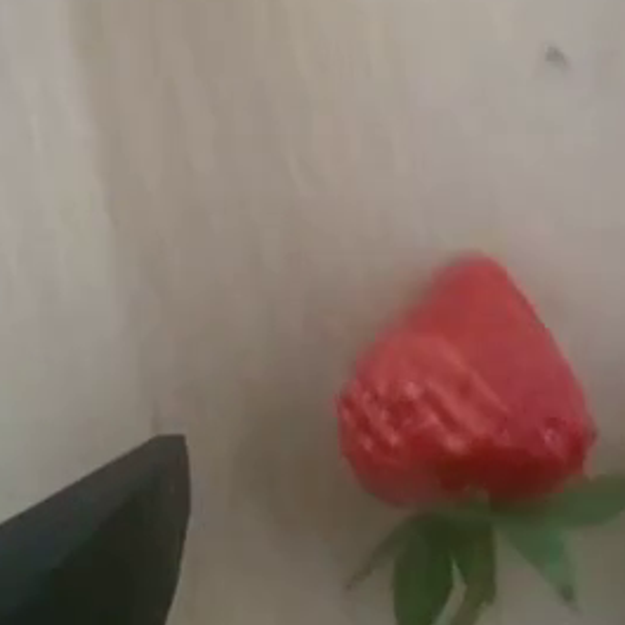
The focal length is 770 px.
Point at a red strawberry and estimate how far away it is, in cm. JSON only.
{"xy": [463, 402], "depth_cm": 9.3}
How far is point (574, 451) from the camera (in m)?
0.099
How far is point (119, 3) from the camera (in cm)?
11.3
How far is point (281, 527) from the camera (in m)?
0.116
